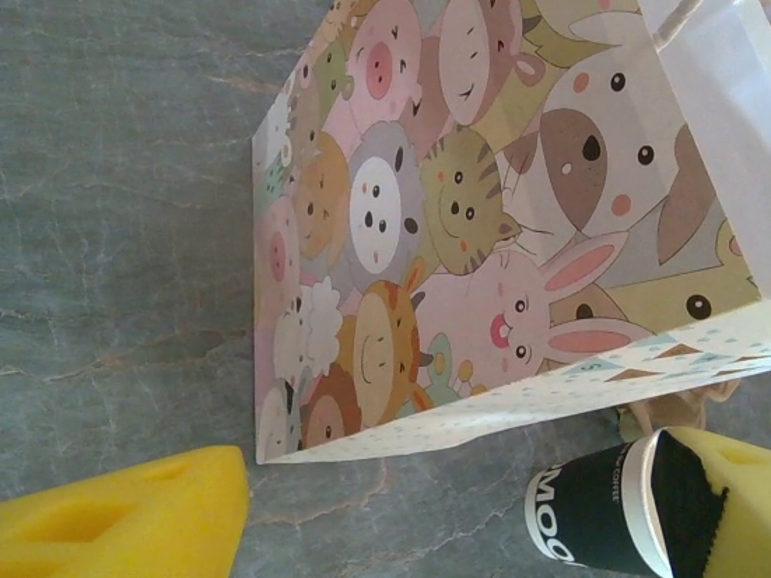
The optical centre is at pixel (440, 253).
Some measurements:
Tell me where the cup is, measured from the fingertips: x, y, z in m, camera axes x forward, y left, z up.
0.241, -0.091, -0.127
